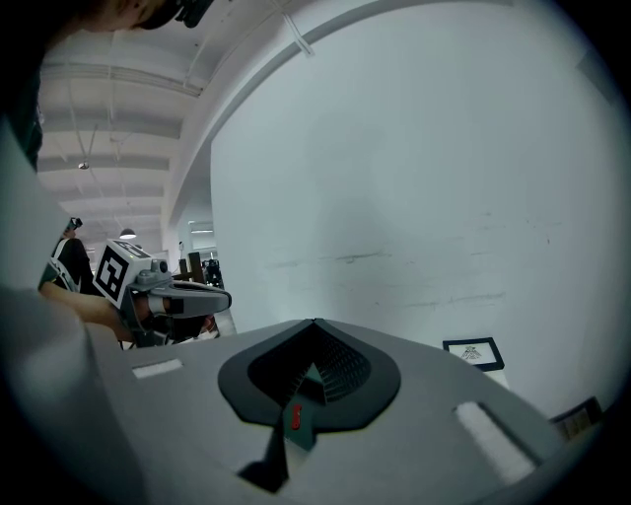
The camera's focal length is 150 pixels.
[request] Under 2.9 m from the camera, the spot at pixel x=194, y=259?
[A] Yes
[B] No
[reply] A
[request] Under 0.6 m from the camera, the spot at pixel x=201, y=131?
[A] No
[B] Yes
[reply] A
[request] Under 0.16 m from the camera, the spot at pixel x=387, y=146?
[A] Yes
[B] No
[reply] B
[request] Under 0.3 m from the camera, the spot at pixel x=308, y=128?
[A] Yes
[B] No
[reply] B
[request] Under 3 m from the camera, the spot at pixel x=207, y=164?
[A] Yes
[B] No
[reply] A
